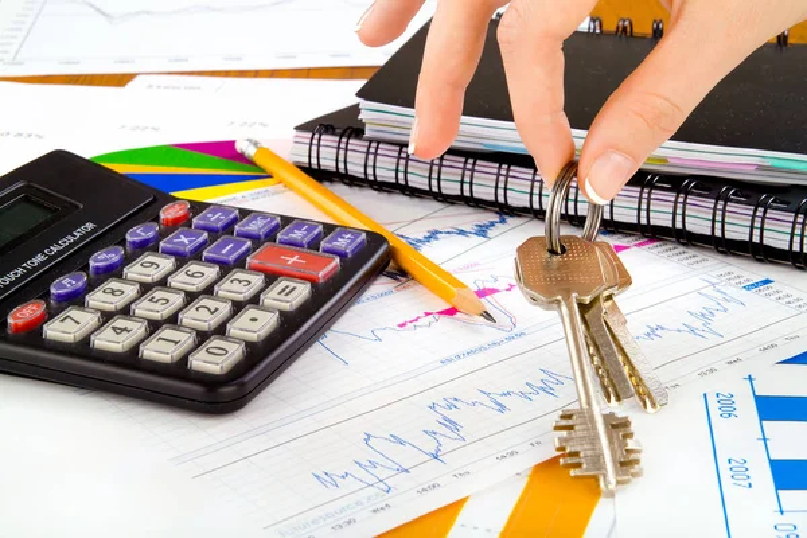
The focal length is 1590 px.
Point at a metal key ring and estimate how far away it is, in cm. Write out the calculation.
Location: (557, 207)
Edges: (562, 252), (566, 164)
Size in the image = sqrt((566 - 562)^2 + (252 - 164)^2) = 88 px
Actual size: about 2.7 cm
Depth = focal length * actual size / size in the image = 1590 * 2.7 / 88 = 48.8 cm
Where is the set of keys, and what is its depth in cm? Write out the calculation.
Location: (591, 343)
Edges: (564, 168), (620, 483)
Size in the image = sqrt((620 - 564)^2 + (483 - 168)^2) = 320 px
Actual size: about 9.7 cm
Depth = focal length * actual size / size in the image = 1590 * 9.7 / 320 = 48.2 cm
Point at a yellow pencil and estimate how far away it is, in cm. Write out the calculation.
Location: (362, 221)
Edges: (241, 140), (494, 320)
Size in the image = sqrt((494 - 241)^2 + (320 - 140)^2) = 310 px
Actual size: about 11.5 cm
Depth = focal length * actual size / size in the image = 1590 * 11.5 / 310 = 59.0 cm
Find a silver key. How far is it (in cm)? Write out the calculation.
Location: (566, 296)
Edges: (542, 237), (609, 492)
Size in the image = sqrt((609 - 542)^2 + (492 - 237)^2) = 264 px
Actual size: about 7.8 cm
Depth = focal length * actual size / size in the image = 1590 * 7.8 / 264 = 47.0 cm
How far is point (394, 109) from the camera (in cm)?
61.0
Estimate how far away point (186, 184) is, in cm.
63.6
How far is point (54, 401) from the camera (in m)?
0.49
